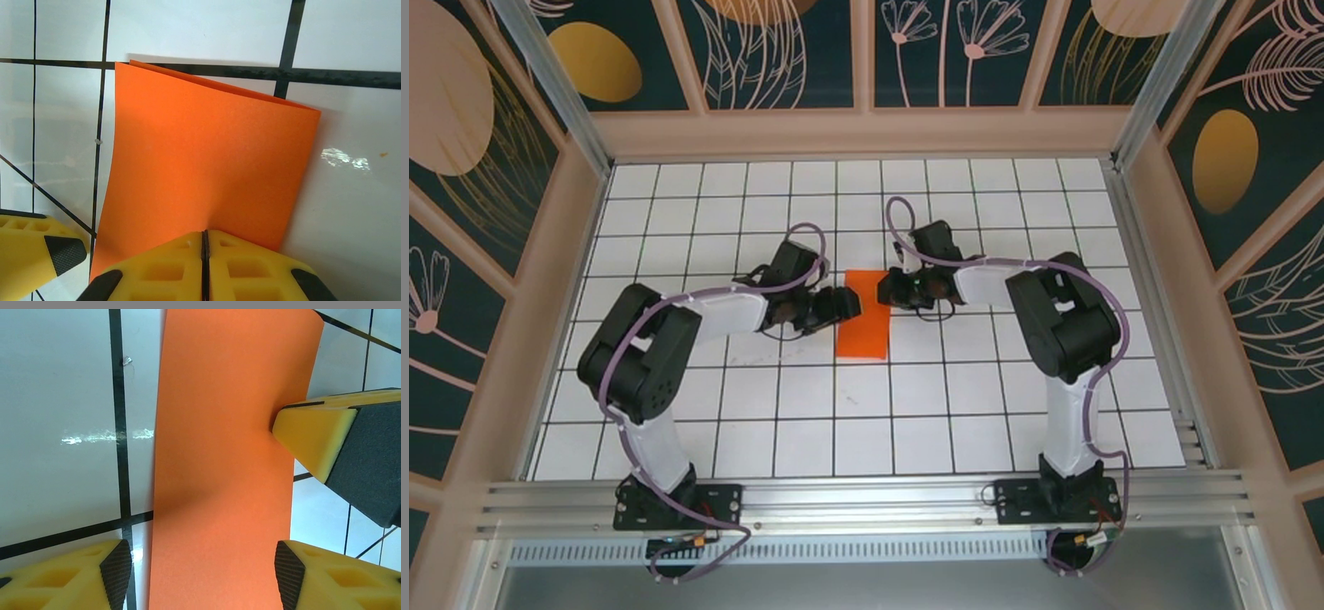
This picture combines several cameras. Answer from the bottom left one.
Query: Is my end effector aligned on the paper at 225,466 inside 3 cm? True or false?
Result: True
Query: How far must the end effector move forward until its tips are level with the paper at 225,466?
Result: 3.9 cm
